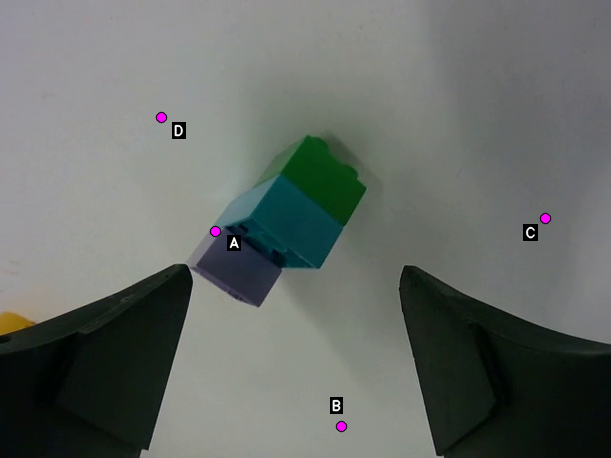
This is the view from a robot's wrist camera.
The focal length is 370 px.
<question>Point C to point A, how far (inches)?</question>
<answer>Roughly 5.5 inches in a straight line.</answer>
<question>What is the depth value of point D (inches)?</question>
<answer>About 6.4 inches.</answer>
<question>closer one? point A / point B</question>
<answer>The nearer one is point A.</answer>
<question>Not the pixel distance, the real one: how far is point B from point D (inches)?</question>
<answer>11.8 inches or so.</answer>
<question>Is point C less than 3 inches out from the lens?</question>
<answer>No.</answer>
